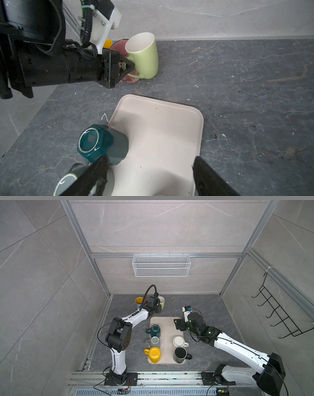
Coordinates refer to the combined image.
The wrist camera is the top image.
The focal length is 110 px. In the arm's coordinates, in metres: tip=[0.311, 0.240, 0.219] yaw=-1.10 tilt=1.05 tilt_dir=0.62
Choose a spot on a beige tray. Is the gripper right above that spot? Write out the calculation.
Beige tray: pixel (161, 126)
Going straight down, the gripper lands at: (170, 167)
Error right in the picture: about -0.015 m
Error up in the picture: about 0.095 m
Picture right, in the arm's axes = (cos(yaw), sin(yaw)) = (cos(-1.10), sin(-1.10)) = (0.454, -0.891)
Picture up, in the arm's axes = (-sin(yaw), cos(yaw)) = (0.891, 0.454)
Move = error right * picture right + error up * picture up = -0.015 * (0.454, -0.891) + 0.095 * (0.891, 0.454) = (0.078, 0.056) m
Target = tip + move = (0.311, 0.240) + (0.078, 0.056) = (0.389, 0.296) m
Length of the move = sqrt(0.078^2 + 0.056^2) = 0.096 m
Lined up (within 0.02 m)? 0.096 >= 0.02, so no
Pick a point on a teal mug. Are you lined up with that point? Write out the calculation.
Teal mug: pixel (101, 142)
Going straight down, the gripper lands at: (170, 167)
Error right in the picture: about -0.124 m
Error up in the picture: about 0.041 m
Picture right, in the arm's axes = (cos(yaw), sin(yaw)) = (cos(-1.10), sin(-1.10)) = (0.454, -0.891)
Picture up, in the arm's axes = (-sin(yaw), cos(yaw)) = (0.891, 0.454)
Move = error right * picture right + error up * picture up = -0.124 * (0.454, -0.891) + 0.041 * (0.891, 0.454) = (-0.020, 0.129) m
Target = tip + move = (0.311, 0.240) + (-0.020, 0.129) = (0.291, 0.369) m
Length of the move = sqrt((-0.020)^2 + 0.129^2) = 0.131 m
Lined up (within 0.02 m)? 0.131 >= 0.02, so no
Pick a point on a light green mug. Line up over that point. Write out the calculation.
Light green mug: pixel (145, 55)
Going straight down, the gripper lands at: (170, 167)
Error right in the picture: about -0.027 m
Error up in the picture: about 0.226 m
Picture right, in the arm's axes = (cos(yaw), sin(yaw)) = (cos(-1.10), sin(-1.10)) = (0.454, -0.891)
Picture up, in the arm's axes = (-sin(yaw), cos(yaw)) = (0.891, 0.454)
Move = error right * picture right + error up * picture up = -0.027 * (0.454, -0.891) + 0.226 * (0.891, 0.454) = (0.189, 0.127) m
Target = tip + move = (0.311, 0.240) + (0.189, 0.127) = (0.500, 0.367) m
Length of the move = sqrt(0.189^2 + 0.127^2) = 0.228 m
Lined up before moving (within 0.02 m)? 0.228 >= 0.02, so no
